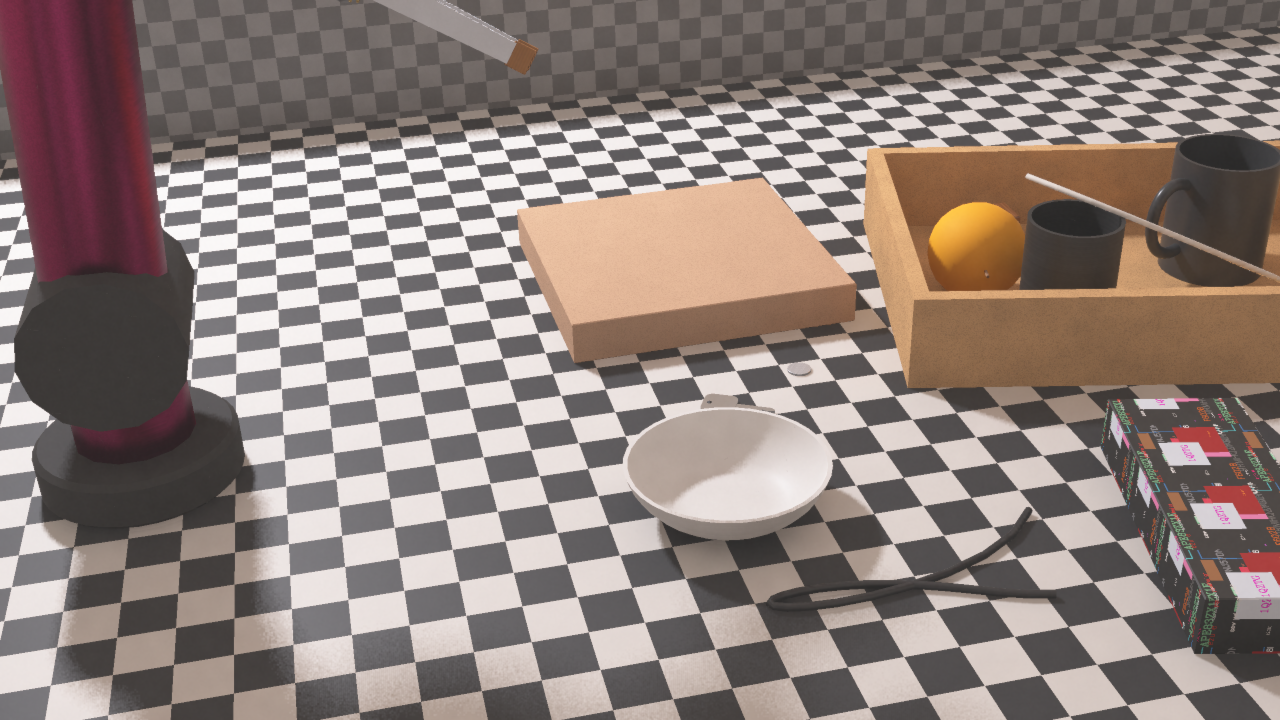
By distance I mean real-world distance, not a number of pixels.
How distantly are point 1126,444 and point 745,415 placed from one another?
9.98 inches

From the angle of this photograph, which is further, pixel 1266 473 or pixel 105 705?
pixel 1266 473

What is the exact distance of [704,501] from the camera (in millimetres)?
995

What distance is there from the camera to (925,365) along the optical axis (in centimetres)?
111.4

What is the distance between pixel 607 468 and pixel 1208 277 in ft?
1.83

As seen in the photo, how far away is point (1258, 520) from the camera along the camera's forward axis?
0.90m

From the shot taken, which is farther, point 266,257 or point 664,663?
point 266,257

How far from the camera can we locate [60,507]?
3.260ft

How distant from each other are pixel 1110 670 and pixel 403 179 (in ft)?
2.99

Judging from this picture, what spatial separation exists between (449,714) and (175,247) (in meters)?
0.40

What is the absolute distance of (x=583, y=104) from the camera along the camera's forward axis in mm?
1690

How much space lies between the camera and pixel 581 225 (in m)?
1.31

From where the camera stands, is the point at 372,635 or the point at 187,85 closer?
the point at 372,635

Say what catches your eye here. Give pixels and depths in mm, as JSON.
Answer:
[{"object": "bowl", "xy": [727, 471], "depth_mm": 1025}, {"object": "mug", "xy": [1216, 208], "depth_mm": 1215}]

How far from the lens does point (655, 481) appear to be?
3.287 ft

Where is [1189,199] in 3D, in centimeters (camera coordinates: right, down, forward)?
(45.3, -13.2, 122.8)

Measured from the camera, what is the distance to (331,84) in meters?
1.63

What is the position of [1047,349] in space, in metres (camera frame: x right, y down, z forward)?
(0.303, -0.008, 1.105)
